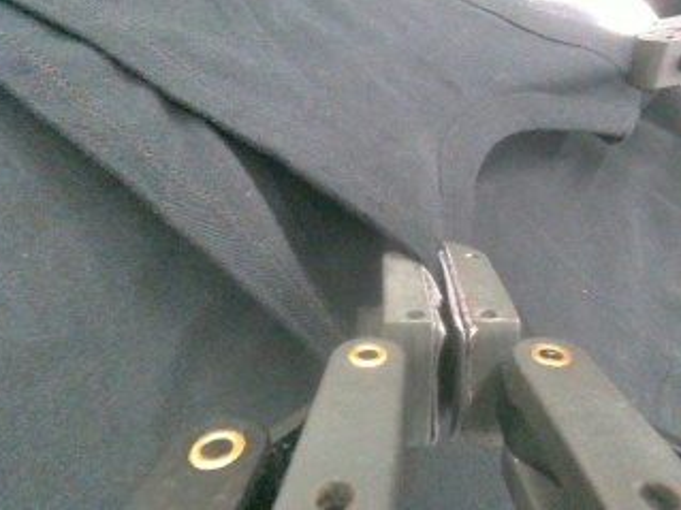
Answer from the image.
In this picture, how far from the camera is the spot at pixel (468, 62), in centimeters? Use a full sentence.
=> In this image, the depth of the spot at pixel (468, 62) is roughly 19 centimeters.
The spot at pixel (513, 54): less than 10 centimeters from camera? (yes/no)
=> No.
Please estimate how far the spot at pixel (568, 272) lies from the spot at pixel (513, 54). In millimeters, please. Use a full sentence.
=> The spot at pixel (568, 272) and the spot at pixel (513, 54) are 100 millimeters apart.
